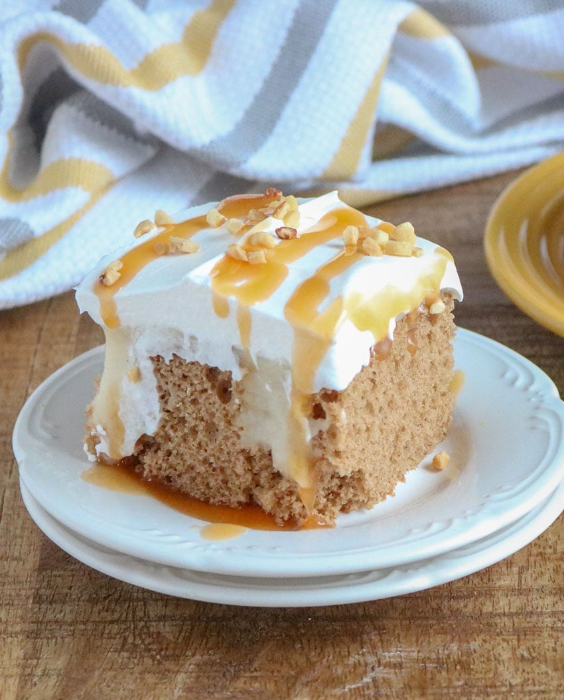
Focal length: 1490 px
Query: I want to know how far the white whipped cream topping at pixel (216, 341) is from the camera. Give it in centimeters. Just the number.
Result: 39.7
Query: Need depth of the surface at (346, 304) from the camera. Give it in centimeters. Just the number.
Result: 38.3
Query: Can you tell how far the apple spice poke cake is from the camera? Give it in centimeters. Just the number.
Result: 38.7
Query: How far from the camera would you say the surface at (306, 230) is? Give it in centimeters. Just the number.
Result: 41.9
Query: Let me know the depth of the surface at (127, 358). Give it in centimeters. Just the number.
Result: 41.8
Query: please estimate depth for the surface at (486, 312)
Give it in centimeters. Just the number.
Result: 53.2
